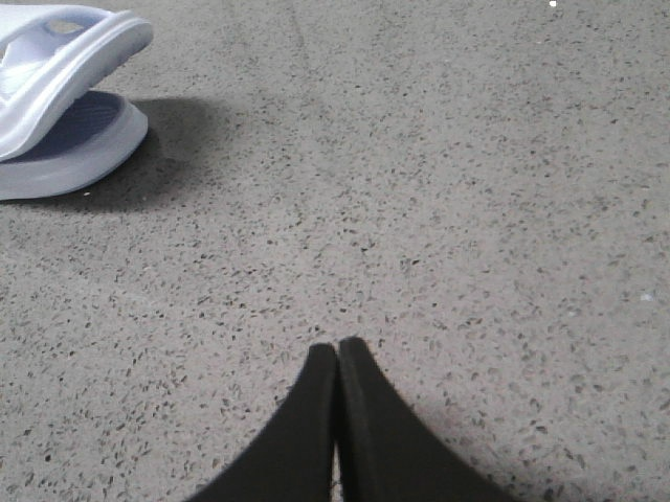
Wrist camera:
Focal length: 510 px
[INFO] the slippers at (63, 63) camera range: 20.3 cm
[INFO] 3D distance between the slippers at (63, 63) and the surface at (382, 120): 14.8 cm
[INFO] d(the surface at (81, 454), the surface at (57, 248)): 12.2 cm
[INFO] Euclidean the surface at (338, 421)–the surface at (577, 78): 22.9 cm
